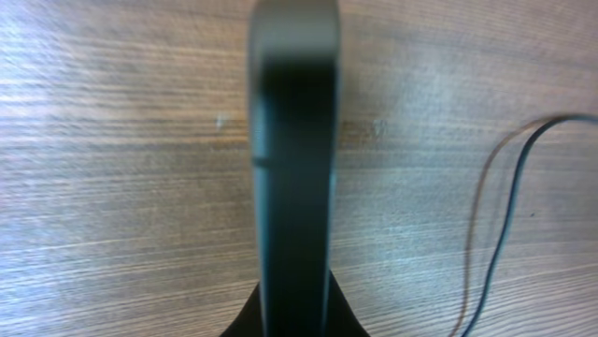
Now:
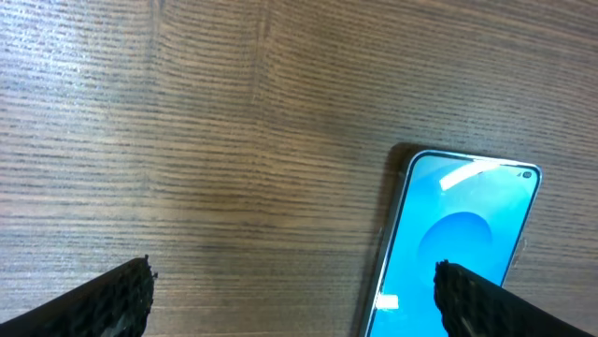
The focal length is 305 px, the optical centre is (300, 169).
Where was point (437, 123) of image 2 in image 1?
out of view
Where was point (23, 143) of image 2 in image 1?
out of view
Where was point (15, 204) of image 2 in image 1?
out of view
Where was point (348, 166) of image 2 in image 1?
[162, 47]
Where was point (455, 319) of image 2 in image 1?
on the gripper
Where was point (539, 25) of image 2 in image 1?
out of view
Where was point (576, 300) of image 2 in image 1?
[446, 182]
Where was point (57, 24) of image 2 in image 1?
out of view
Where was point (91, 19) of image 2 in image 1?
out of view
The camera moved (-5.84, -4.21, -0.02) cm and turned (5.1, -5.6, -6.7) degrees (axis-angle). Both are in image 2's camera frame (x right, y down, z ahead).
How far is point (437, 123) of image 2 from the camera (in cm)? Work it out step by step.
Same point in image 1: out of view, so can't triangulate
Depth by eye ≈ 13.5 cm
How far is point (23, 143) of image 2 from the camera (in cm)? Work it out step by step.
Same point in image 1: out of view, so can't triangulate
Depth by eye ≈ 10.5 cm
